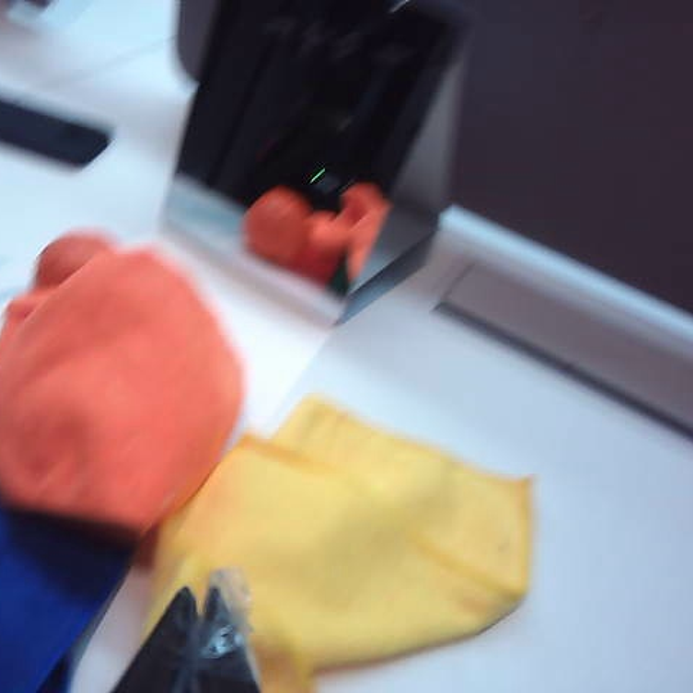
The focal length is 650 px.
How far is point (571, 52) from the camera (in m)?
0.54
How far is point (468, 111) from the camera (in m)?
0.61
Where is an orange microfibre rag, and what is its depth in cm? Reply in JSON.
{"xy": [113, 386], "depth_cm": 36.2}
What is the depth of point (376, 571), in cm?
37.5
